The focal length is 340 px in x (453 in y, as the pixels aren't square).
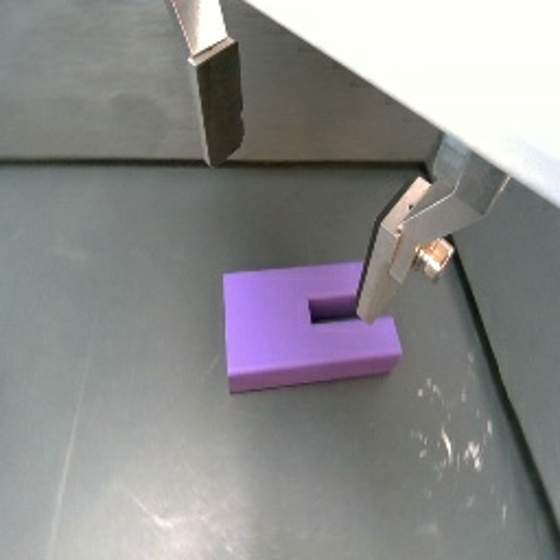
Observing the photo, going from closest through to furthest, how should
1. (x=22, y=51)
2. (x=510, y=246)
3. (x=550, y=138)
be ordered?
(x=550, y=138) → (x=510, y=246) → (x=22, y=51)

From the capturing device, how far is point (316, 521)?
171 mm

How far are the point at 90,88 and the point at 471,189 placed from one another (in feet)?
0.91

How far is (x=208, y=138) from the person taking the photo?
149mm

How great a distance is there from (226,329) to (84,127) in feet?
0.59

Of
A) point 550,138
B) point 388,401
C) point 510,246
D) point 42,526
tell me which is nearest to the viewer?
point 550,138

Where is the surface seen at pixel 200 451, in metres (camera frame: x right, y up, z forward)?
(-0.040, -0.069, 0.183)

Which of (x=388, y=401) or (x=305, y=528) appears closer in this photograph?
(x=305, y=528)

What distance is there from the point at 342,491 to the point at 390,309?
9.7 cm

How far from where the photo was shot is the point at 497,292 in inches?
8.67

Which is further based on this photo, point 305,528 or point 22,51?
point 22,51

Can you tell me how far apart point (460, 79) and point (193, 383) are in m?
0.18

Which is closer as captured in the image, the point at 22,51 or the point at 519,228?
the point at 519,228

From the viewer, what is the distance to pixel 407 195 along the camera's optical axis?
10.9 centimetres

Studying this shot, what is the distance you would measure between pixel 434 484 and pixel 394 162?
194 millimetres

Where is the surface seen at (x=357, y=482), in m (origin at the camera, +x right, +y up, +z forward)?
(0.045, -0.081, 0.181)

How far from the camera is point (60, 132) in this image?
0.27m

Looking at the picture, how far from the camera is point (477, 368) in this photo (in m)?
0.22

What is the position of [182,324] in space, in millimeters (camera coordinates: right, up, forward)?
(-58, -21, 217)

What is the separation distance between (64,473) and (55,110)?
0.20m

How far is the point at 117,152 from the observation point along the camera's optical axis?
0.890ft

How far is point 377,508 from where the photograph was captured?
17.6 centimetres

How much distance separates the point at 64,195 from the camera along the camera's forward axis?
260 mm
